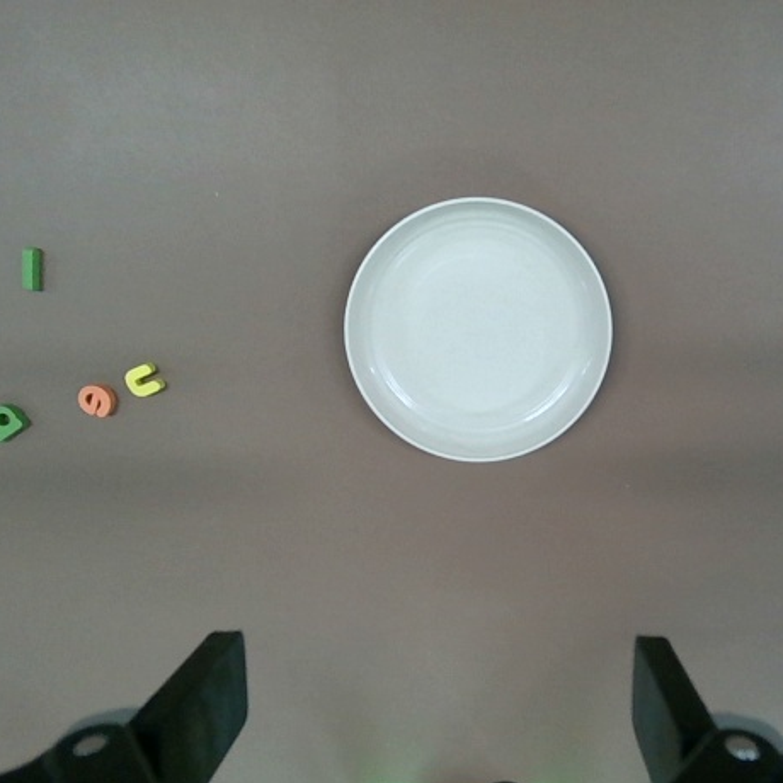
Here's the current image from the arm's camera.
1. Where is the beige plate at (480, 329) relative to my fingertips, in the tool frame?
right: 0.008 m, up: 0.082 m, forward: 0.356 m
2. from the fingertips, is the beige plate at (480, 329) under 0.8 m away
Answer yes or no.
yes
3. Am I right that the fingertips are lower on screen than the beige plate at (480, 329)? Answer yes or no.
yes
